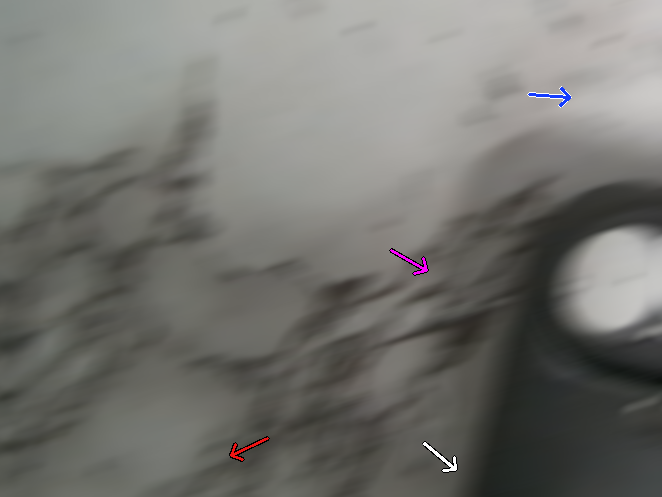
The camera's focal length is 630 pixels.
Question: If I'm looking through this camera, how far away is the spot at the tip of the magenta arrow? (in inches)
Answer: 3.5 inches

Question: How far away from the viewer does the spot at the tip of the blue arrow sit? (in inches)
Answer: 3.1 inches

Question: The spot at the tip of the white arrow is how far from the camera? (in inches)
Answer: 3.8 inches

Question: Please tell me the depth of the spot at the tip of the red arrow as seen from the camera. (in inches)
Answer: 4.0 inches

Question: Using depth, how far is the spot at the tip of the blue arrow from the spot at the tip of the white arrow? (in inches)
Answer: 2.2 inches

